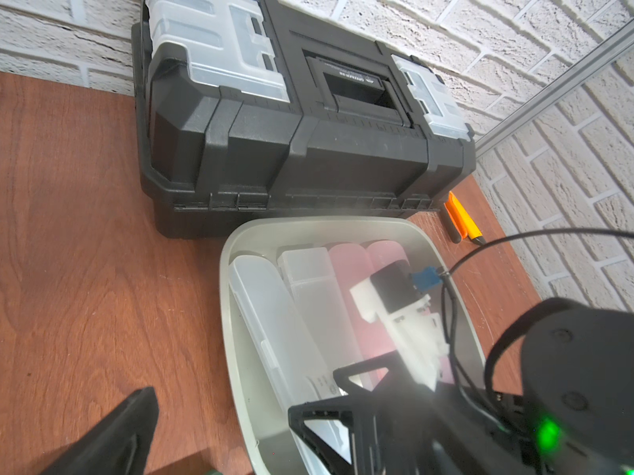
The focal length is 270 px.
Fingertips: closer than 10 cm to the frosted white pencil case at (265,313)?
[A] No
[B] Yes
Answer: [A]
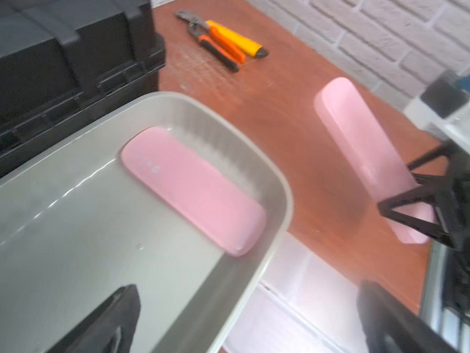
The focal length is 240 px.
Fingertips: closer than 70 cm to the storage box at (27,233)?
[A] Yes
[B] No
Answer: [A]
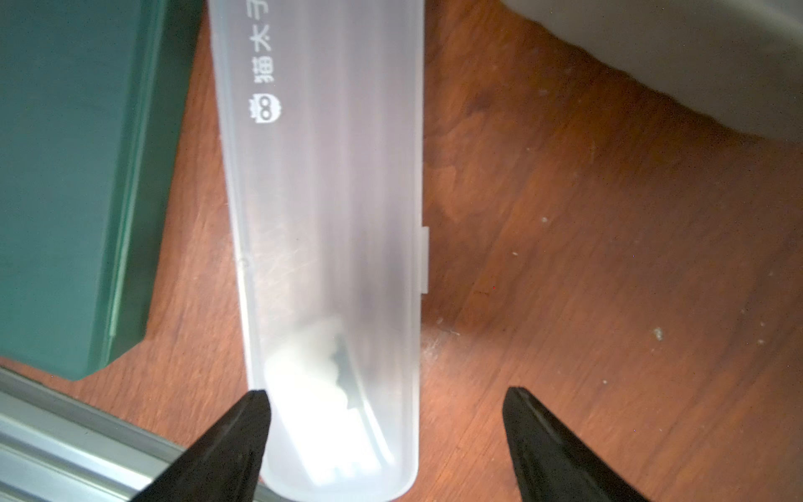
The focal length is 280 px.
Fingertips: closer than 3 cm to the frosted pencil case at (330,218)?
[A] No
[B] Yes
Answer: [A]
